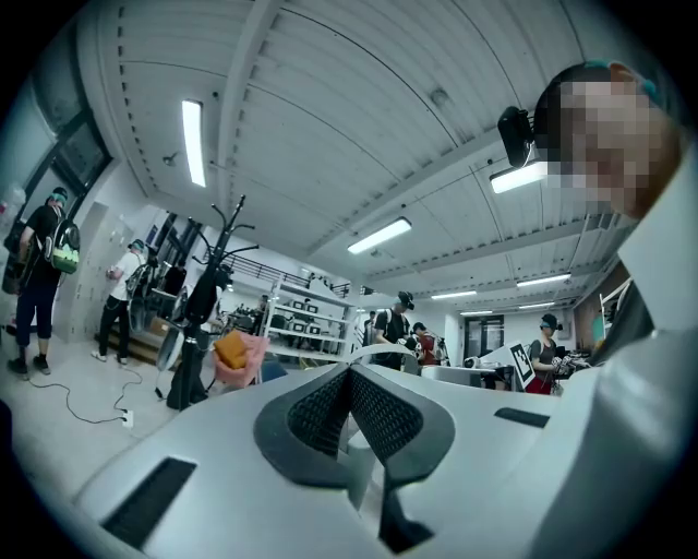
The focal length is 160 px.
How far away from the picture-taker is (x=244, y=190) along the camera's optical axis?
6.982 ft

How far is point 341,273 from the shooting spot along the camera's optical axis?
445.7cm

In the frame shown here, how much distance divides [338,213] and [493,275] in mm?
3924

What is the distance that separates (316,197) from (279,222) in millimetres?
1078

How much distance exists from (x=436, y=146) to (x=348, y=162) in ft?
3.058

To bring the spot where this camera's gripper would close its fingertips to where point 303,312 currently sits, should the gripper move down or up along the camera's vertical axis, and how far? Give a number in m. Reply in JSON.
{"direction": "down", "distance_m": 0.554}

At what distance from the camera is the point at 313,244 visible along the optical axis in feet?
11.472

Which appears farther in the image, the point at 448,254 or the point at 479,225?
the point at 448,254

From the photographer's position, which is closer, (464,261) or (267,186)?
(267,186)

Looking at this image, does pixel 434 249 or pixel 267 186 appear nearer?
pixel 267 186

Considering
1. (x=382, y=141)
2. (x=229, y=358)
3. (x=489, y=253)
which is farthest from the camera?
(x=489, y=253)

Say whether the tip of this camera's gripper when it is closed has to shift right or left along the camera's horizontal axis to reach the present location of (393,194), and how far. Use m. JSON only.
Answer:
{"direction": "right", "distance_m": 0.537}

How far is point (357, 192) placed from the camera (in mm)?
2008

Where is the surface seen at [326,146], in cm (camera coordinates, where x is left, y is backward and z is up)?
(22.5, -144.1, 140.2)

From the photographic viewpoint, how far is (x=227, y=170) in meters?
1.604

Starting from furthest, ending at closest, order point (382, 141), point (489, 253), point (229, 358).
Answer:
point (489, 253)
point (229, 358)
point (382, 141)

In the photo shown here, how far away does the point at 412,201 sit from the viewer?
196.2 cm

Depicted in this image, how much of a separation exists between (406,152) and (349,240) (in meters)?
1.944

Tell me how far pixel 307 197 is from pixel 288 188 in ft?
0.951

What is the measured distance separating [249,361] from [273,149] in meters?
2.643

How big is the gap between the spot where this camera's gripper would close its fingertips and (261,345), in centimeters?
265.7

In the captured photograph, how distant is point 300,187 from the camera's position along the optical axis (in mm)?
2034

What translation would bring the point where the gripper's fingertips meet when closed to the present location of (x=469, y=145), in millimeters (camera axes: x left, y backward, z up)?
(-1125, -964, 1317)

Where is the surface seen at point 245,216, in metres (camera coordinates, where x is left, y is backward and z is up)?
(1.980, -2.787, 1.243)

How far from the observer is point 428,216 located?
7.093ft

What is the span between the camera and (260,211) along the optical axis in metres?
2.604

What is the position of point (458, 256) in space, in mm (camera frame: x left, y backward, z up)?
(-2147, -2849, 483)
